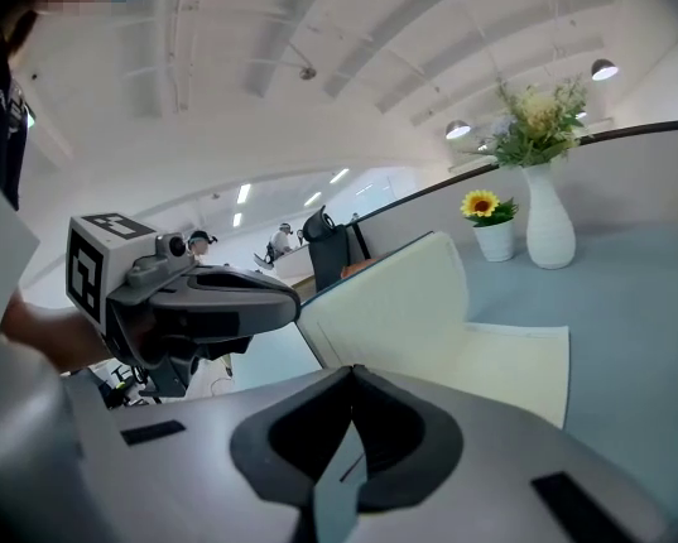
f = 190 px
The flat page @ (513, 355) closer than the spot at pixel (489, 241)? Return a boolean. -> true
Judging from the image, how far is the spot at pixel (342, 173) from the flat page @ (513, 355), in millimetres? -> My estimate is 5538 millimetres.
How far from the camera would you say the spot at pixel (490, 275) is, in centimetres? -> Around 34.3 centimetres.
